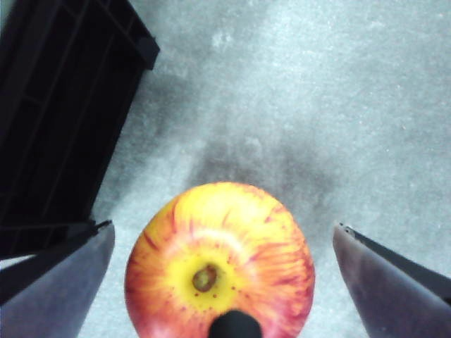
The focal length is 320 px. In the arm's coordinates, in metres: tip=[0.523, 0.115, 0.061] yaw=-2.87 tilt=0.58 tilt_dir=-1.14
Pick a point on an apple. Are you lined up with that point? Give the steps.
Apple: pixel (220, 263)
Going straight down, the gripper lands at: (230, 229)
Offset right in the image ≈ -0.001 m
Offset up in the image ≈ -0.011 m
Image right, in the arm's axes = (cos(yaw), sin(yaw)) = (cos(-2.87), sin(-2.87)) = (-0.963, -0.268)
Image up, in the arm's axes = (-sin(yaw), cos(yaw)) = (0.268, -0.963)
Move = offset right × image right + offset up × image up = -0.001 × (-0.963, -0.268) + (-0.011) × (0.268, -0.963) = (-0.002, 0.011) m
Goal = tip + move = (0.523, 0.115) + (-0.002, 0.011) = (0.521, 0.126) m
Distance to move = √((-0.002)² + 0.011²) = 0.011 m
Lined up (within 0.02 m)? 0.011 < 0.02, so yes
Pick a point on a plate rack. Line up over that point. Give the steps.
Plate rack: pixel (60, 120)
Going straight down, the gripper lands at: (230, 229)
Offset right in the image ≈ -0.070 m
Offset up in the image ≈ 0.044 m
Image right, in the arm's axes = (cos(yaw), sin(yaw)) = (cos(-2.87), sin(-2.87)) = (-0.963, -0.268)
Image up, in the arm's axes = (-sin(yaw), cos(yaw)) = (0.268, -0.963)
Move = offset right × image right + offset up × image up = -0.070 × (-0.963, -0.268) + 0.044 × (0.268, -0.963) = (0.079, -0.024) m
Goal = tip + move = (0.523, 0.115) + (0.079, -0.024) = (0.602, 0.091) m
Distance to move = √(0.079² + (-0.024)²) = 0.083 m
Lined up to begin with (within 0.02 m)? 0.083 ≥ 0.02, so no
